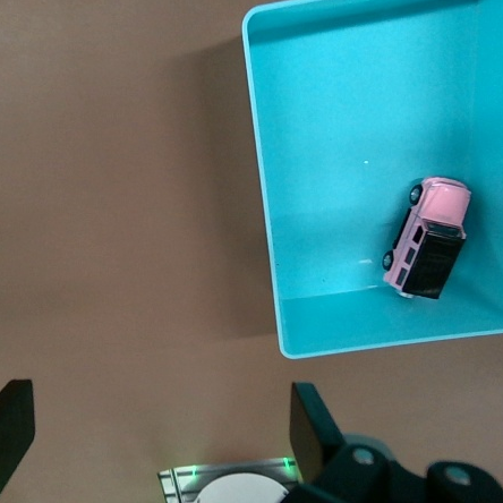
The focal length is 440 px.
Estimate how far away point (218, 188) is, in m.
0.450
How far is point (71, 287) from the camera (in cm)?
49.8
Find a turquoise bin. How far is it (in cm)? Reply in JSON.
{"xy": [390, 84], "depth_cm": 41.5}
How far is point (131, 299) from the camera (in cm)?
49.9
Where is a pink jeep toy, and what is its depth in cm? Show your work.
Location: (431, 239)
Opposite edges: (404, 296), (452, 180)
Size in pixels = √((452 - 404)² + (296 - 180)²) = 126 px
Physical size ≈ 11.9 cm
Distance = focal length · physical size / size in pixels = 440 · 11.9 / 126 = 41.6 cm
